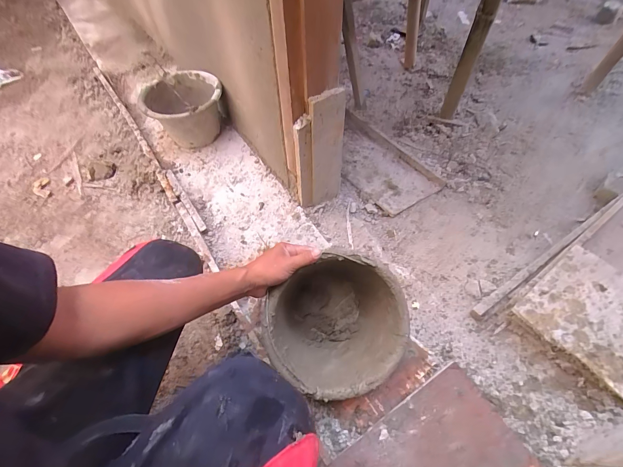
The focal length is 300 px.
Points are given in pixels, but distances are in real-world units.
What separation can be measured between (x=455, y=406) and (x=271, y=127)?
2.456 feet

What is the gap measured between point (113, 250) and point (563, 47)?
7.361 ft

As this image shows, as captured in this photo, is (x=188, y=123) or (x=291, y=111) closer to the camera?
(x=291, y=111)

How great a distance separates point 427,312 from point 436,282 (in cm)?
11.1

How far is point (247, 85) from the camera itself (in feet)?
2.609

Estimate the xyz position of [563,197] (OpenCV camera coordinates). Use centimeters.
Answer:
(89.7, -12.9, 108.2)

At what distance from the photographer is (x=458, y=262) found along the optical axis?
2.785 ft

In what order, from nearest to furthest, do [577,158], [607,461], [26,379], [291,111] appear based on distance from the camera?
[26,379]
[607,461]
[291,111]
[577,158]

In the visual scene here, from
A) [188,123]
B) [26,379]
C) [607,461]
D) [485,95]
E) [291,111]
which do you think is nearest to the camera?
[26,379]

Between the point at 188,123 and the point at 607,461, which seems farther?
the point at 188,123

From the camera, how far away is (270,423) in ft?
0.765

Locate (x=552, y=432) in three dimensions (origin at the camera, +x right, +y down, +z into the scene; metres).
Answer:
(0.451, 0.372, 0.567)

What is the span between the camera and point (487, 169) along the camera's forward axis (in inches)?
46.39

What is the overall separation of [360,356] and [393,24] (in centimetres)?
200.5

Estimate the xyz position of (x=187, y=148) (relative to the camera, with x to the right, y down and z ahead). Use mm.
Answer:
(-421, -287, 1032)

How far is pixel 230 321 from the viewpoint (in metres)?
0.724

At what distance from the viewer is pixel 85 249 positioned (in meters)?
0.839

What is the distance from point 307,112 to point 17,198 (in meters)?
0.956

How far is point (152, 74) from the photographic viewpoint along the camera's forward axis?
140.3 cm

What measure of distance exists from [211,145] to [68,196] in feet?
1.549

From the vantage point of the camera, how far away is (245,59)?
0.764 m

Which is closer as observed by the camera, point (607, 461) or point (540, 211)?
point (607, 461)

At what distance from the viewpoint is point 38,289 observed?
12.21 inches
